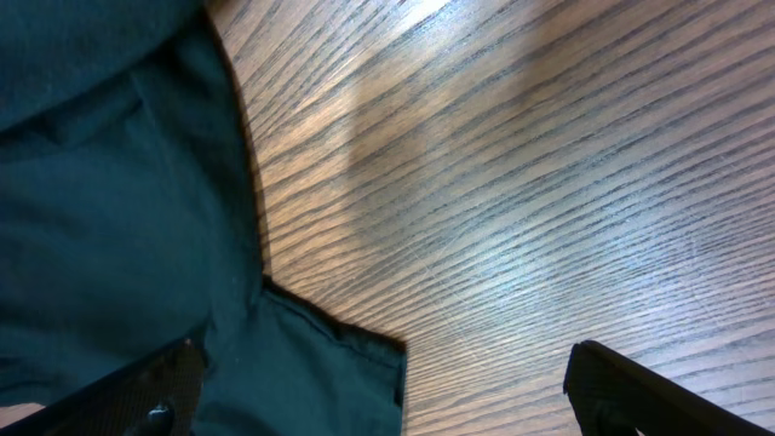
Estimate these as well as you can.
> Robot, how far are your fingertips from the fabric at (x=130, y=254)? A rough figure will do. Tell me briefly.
Something like 17 cm.
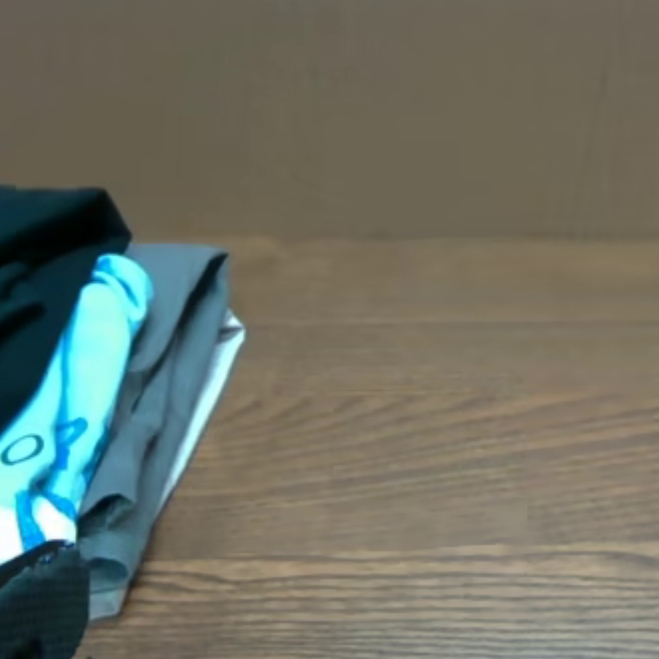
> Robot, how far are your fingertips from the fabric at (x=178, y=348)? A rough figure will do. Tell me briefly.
Something like 30 cm.
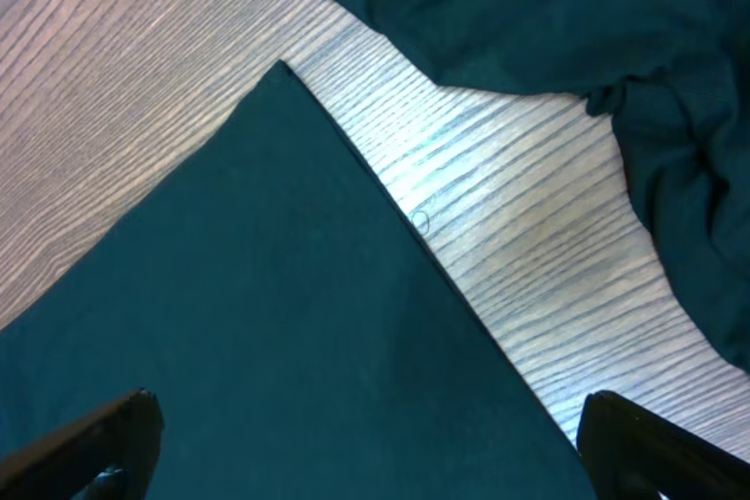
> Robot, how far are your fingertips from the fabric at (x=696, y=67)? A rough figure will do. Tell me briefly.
Something like 24 cm.
